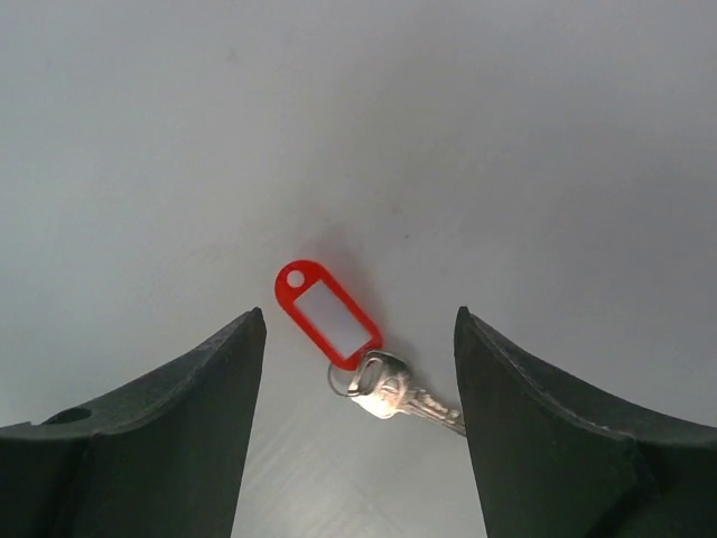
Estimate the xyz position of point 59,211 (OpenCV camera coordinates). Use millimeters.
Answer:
(-133, -26, 214)

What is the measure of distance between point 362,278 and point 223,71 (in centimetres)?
10.5

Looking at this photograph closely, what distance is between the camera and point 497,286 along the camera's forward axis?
17.5 centimetres

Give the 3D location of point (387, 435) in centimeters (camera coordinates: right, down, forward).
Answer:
(1.1, 6.2, 18.1)

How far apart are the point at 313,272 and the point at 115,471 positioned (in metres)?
0.127

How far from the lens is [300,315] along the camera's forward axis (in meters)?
0.183

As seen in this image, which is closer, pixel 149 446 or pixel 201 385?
pixel 149 446

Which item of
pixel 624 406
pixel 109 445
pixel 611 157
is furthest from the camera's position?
pixel 611 157

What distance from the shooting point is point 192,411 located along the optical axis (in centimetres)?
8.5

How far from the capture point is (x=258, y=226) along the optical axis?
0.195 meters

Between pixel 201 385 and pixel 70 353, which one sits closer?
pixel 201 385

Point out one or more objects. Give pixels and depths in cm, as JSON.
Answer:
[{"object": "silver key", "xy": [393, 389], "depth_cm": 17.9}, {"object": "red oblong tag", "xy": [327, 314], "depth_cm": 18.3}]

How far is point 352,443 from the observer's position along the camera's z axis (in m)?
0.183

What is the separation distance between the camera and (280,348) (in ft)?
0.626

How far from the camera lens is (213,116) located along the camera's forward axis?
0.201m

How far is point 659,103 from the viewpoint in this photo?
16.7 cm

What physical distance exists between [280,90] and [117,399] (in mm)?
147

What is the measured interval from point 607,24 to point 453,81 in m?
0.058
